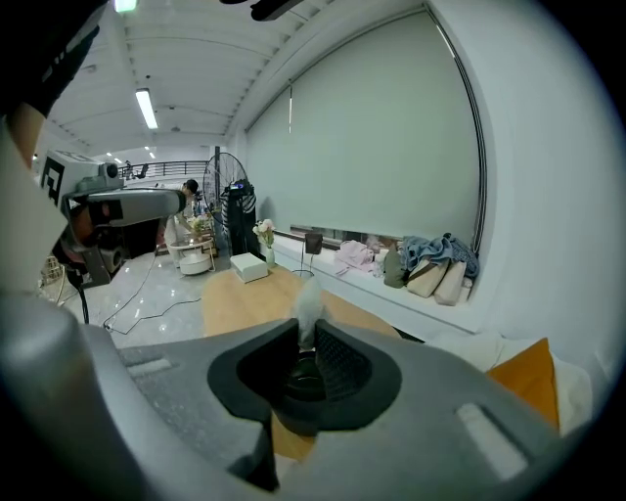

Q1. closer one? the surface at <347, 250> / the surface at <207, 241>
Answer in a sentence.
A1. The surface at <347, 250> is closest.

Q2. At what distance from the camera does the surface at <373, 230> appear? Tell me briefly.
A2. Roughly 1027 mm.

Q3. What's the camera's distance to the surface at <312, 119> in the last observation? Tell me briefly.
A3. Roughly 1185 mm.

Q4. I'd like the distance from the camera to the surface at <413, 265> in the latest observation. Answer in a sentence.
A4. The surface at <413, 265> in the latest observation sits about 656 mm away.

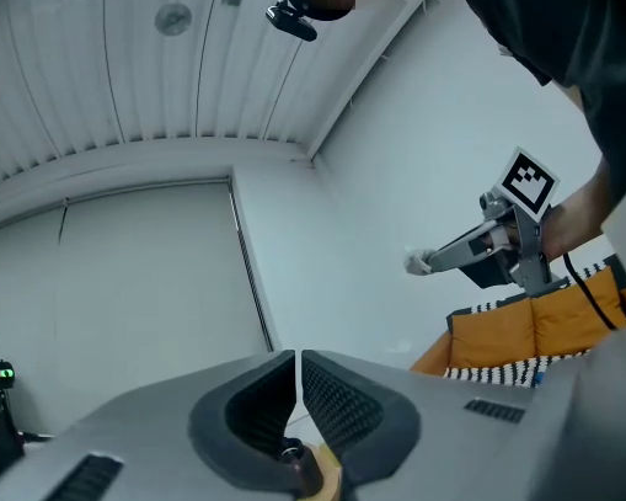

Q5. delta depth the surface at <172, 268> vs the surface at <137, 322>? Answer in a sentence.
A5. I'd say 275 mm.

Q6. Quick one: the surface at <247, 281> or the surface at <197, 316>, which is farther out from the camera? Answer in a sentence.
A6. It's the surface at <247, 281>.

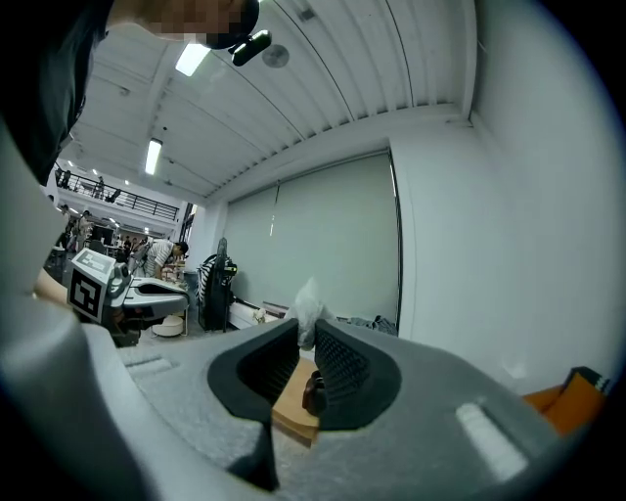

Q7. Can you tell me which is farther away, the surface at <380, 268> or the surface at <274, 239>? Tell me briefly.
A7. The surface at <274, 239>, by depth.

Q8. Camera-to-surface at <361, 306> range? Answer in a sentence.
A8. I'd say 1347 mm.

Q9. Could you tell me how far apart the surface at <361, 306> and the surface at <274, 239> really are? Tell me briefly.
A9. Around 1442 mm.

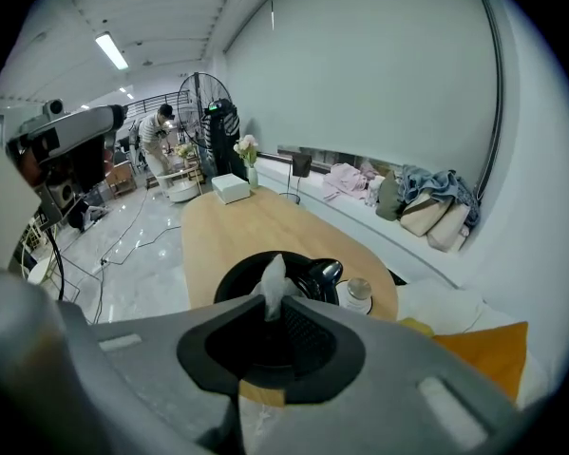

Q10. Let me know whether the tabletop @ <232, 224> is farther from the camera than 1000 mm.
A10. No.

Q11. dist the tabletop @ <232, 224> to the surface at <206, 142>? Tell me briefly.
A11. About 1752 mm apart.

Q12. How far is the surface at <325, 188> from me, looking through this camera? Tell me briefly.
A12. Close to 954 mm.

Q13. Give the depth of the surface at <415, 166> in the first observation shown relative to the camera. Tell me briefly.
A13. 717 mm from the camera.

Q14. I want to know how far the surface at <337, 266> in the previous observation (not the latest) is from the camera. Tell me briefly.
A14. Somewhere near 1538 mm.

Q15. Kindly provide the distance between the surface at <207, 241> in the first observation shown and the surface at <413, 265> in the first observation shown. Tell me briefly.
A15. Somewhere around 2095 mm.

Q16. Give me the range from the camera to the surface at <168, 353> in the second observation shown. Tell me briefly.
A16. Somewhere near 931 mm.

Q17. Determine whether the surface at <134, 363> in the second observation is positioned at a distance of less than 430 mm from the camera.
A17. No.

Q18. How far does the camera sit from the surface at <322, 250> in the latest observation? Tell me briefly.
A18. Looks like 400 mm.

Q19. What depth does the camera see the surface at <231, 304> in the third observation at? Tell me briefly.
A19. Estimated at 2287 mm.

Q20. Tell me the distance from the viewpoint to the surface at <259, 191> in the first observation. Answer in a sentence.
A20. I'd estimate 2330 mm.

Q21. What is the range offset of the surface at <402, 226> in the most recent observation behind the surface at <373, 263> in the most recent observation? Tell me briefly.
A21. About 228 mm further away.

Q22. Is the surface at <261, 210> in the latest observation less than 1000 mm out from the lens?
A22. Yes.

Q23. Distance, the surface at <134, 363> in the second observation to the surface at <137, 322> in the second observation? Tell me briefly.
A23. Straight line: 281 mm.

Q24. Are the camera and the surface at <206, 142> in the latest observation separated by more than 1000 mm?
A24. Yes.

